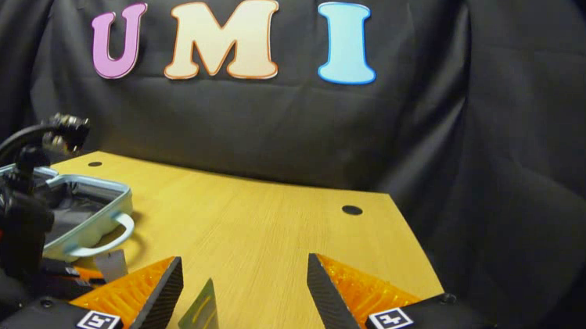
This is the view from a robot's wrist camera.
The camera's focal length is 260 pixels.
[request] Taking pixel column 289, row 318 as the closer one, how much farther is pixel column 201, row 12? Answer in inches. Answer in a sentence.
[reply] Compared with pixel column 289, row 318, pixel column 201, row 12 is farther from the lens by 12.5 in.
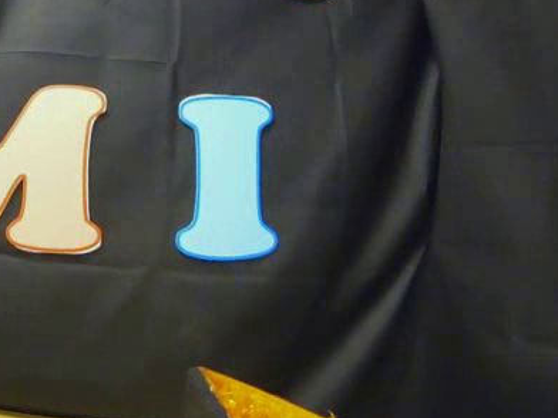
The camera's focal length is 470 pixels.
[request] Taking pixel column 305, row 204 as the closer one, how much farther is pixel column 390, row 380? Answer in inches. Answer in a sentence.
[reply] Compared with pixel column 305, row 204, pixel column 390, row 380 is farther from the lens by 5.2 in.
